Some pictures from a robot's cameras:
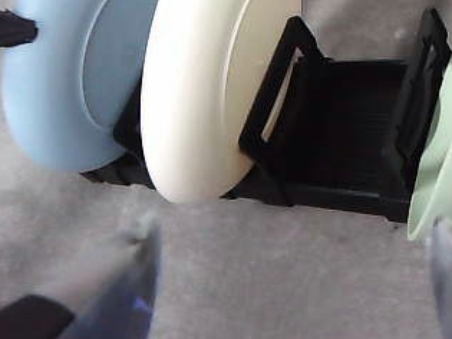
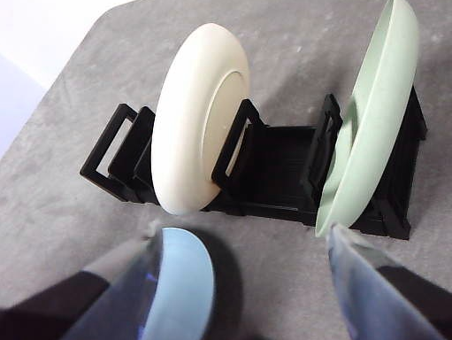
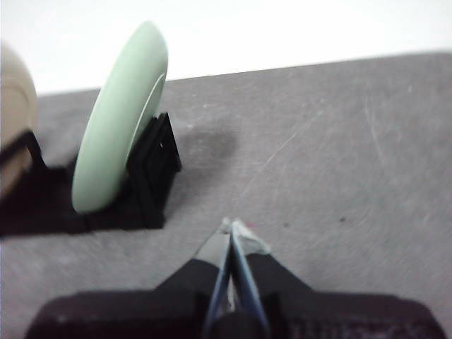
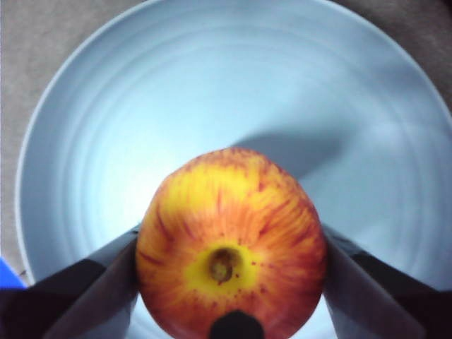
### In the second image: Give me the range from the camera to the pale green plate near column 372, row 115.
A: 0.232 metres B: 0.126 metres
A: 0.232 metres

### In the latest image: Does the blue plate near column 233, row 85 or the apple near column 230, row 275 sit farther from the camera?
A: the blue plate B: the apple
A: the blue plate

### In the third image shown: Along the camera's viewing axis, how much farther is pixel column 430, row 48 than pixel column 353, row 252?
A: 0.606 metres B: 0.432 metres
B: 0.432 metres

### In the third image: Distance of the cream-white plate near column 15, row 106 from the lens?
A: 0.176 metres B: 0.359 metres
B: 0.359 metres

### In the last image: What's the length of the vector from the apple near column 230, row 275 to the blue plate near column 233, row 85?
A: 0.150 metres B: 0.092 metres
B: 0.092 metres

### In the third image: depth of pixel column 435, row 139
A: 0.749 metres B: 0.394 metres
B: 0.394 metres

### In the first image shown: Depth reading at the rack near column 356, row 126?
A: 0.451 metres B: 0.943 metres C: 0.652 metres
A: 0.451 metres

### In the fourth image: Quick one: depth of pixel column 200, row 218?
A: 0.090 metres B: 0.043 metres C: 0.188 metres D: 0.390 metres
A: 0.090 metres

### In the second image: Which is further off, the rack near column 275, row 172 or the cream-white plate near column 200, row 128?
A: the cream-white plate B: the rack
B: the rack

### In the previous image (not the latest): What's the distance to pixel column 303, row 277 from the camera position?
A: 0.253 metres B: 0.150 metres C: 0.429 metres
A: 0.253 metres

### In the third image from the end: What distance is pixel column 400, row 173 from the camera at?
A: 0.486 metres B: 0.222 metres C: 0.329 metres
C: 0.329 metres

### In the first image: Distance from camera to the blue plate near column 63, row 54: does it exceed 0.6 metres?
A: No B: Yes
A: No

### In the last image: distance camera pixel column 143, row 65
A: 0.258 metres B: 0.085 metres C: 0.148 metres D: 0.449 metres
C: 0.148 metres

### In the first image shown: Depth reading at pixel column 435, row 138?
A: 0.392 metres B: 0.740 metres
A: 0.392 metres

